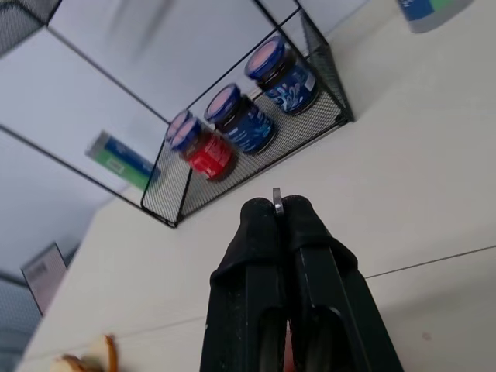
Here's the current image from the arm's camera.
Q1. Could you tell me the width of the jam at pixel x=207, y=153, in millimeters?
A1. 55 mm

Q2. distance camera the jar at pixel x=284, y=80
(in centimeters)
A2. 34.9 cm

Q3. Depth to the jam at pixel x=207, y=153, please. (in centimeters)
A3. 40.1 cm

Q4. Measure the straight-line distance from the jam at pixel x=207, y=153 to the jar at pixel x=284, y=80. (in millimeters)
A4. 133 mm

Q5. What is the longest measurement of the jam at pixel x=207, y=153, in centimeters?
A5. 9.1 cm

